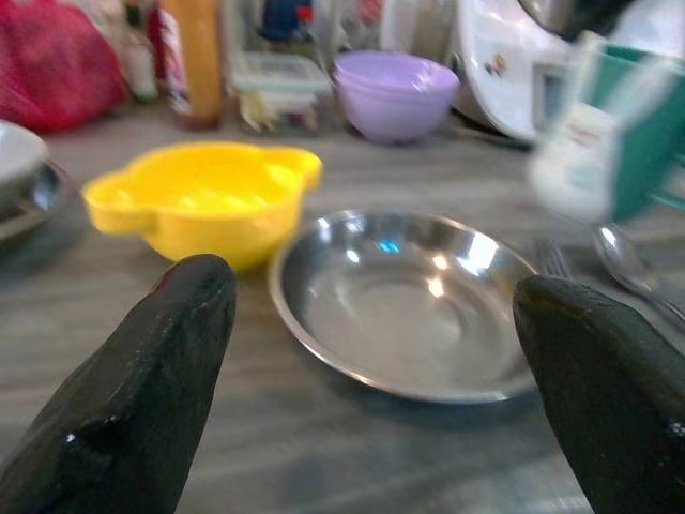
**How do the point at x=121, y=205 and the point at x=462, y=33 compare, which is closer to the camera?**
the point at x=121, y=205

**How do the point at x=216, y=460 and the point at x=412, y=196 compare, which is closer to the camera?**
the point at x=216, y=460

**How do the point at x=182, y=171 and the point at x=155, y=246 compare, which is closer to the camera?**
the point at x=155, y=246

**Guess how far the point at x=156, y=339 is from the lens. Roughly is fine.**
7 cm

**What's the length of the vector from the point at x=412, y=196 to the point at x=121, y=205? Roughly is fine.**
25 cm

